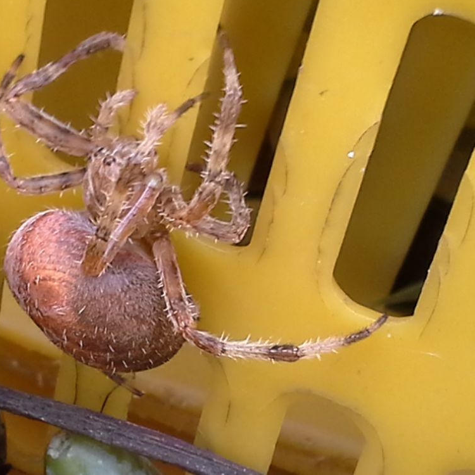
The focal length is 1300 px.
Does the spider have a width larger than 0.74 cm?
1. No
2. Yes
Answer: 2
Work out how far the spider is from the camera's viewpoint.
1. 15.7 cm
2. 7.2 cm
Answer: 2
